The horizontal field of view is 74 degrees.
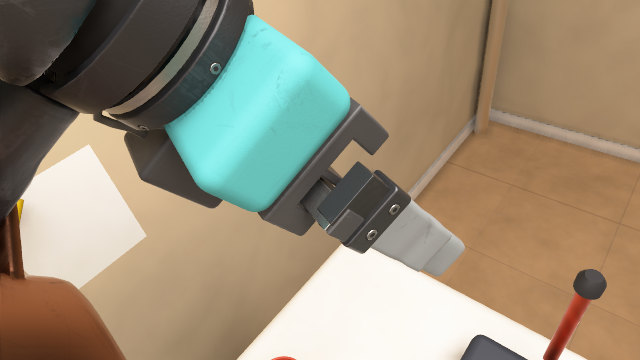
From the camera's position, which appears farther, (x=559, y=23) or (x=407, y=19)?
(x=559, y=23)

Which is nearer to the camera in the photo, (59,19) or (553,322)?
(59,19)

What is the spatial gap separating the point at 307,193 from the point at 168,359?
1117 mm

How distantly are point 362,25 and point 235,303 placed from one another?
880 millimetres

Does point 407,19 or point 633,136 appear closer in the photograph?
point 407,19

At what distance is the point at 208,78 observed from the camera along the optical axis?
0.398 ft

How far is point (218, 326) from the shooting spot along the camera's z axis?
3.937ft

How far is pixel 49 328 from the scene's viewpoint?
11.4 cm

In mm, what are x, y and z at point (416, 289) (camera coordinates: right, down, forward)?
(161, 183, 708)

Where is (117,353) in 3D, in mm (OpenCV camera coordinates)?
(-58, 50, 122)

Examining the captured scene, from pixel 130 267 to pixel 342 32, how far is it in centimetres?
79.1

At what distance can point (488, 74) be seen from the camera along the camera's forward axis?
2080 mm

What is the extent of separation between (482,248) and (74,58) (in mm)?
1851

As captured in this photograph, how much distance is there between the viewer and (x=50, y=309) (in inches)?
4.80

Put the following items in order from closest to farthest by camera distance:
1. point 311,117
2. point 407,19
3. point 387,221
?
1. point 311,117
2. point 387,221
3. point 407,19

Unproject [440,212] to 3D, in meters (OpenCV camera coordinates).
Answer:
(0.554, 0.149, 1.947)

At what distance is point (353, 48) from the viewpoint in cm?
122.4

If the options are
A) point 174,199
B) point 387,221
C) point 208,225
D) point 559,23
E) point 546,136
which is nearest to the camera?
point 387,221

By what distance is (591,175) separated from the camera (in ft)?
6.54

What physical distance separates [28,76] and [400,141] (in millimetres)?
1655

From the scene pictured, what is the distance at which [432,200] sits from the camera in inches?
79.04

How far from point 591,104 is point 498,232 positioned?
2.620ft

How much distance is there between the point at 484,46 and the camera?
81.21 inches
